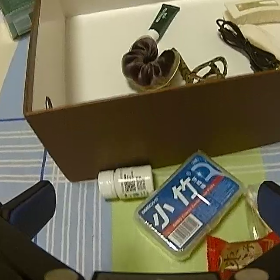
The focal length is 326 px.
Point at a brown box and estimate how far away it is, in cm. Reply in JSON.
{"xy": [220, 124], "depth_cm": 25.7}
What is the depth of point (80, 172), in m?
0.282
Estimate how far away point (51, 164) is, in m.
0.310
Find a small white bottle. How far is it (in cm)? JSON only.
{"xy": [125, 183], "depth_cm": 27.0}
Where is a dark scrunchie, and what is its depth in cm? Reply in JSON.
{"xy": [142, 63], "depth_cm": 33.4}
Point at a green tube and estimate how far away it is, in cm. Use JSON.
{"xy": [164, 19], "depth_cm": 41.1}
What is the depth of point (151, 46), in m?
0.348
